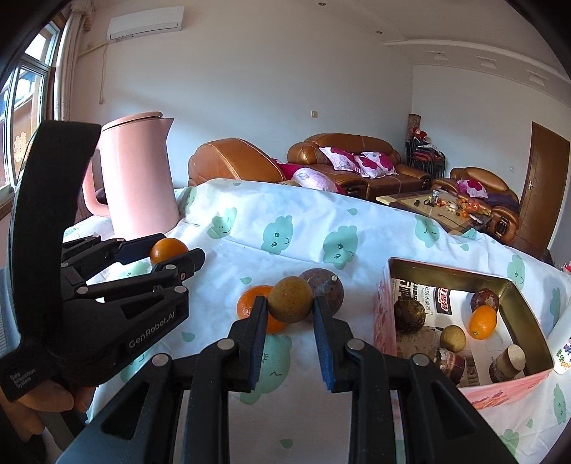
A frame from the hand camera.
1. Moving the yellow-brown round fruit near (x=290, y=298) horizontally to reach the pink jug: right or left?
Left
2. Is the yellow-brown round fruit near (x=290, y=298) broader than 6 centimeters? (yes/no)
No
3. To reach the yellow-brown round fruit near (x=290, y=298), which is stationary, would the pink jug move closer to the camera or farther from the camera?
Closer
4. Starting at the yellow-brown round fruit near (x=290, y=298) in the picture, would you move down or up to reach the pink jug?
Up
